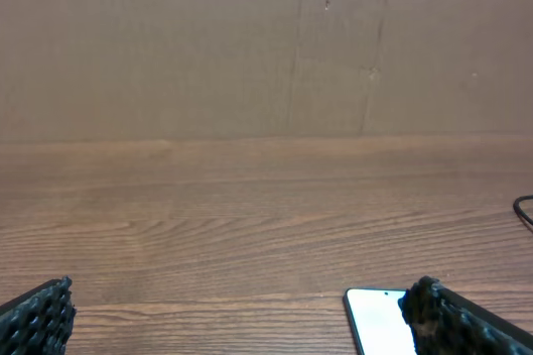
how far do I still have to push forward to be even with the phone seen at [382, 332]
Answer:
The phone seen at [382, 332] lies ahead of the gripper tips, along the gripper axis, by 11.6cm.
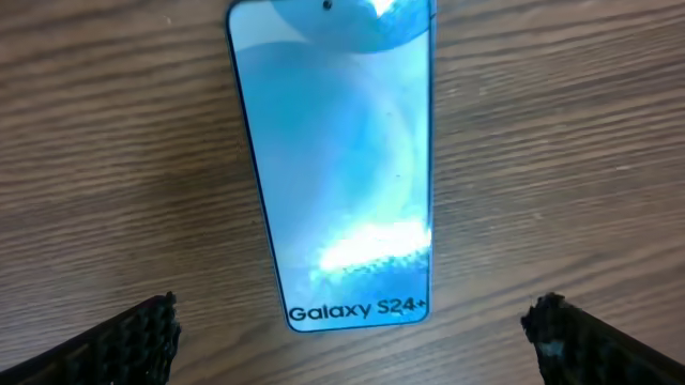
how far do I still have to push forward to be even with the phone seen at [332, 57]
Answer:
The phone seen at [332, 57] lies ahead of the gripper tips, along the gripper axis, by 6.7cm.
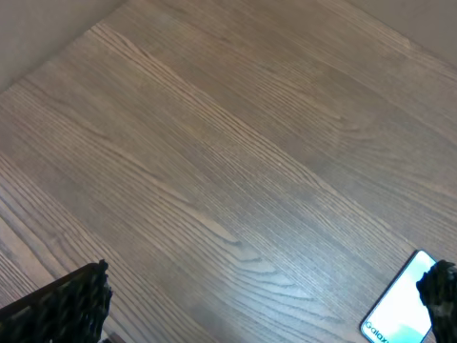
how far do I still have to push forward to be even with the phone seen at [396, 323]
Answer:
The phone seen at [396, 323] lies ahead of the gripper tips, along the gripper axis, by 22.7cm.
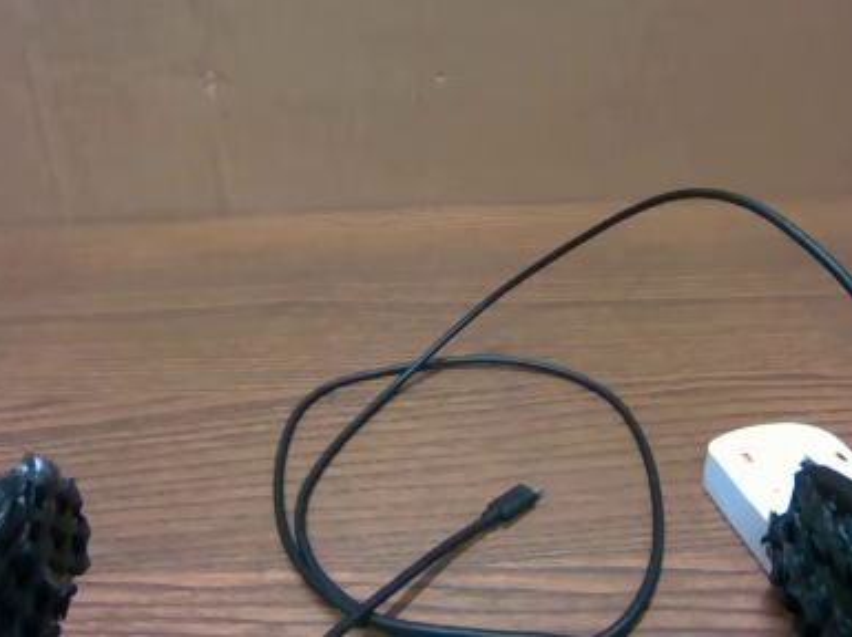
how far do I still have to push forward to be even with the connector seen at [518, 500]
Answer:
The connector seen at [518, 500] lies ahead of the gripper tips, along the gripper axis, by 17.3cm.
